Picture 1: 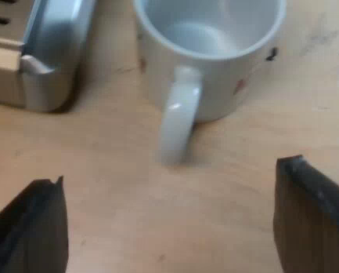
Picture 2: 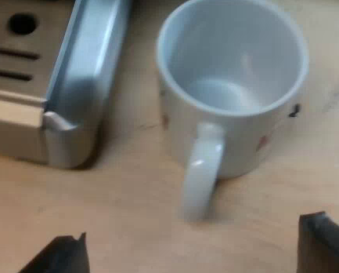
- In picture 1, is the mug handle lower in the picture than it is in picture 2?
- no
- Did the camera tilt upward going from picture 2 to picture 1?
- no
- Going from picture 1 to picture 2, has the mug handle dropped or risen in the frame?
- dropped
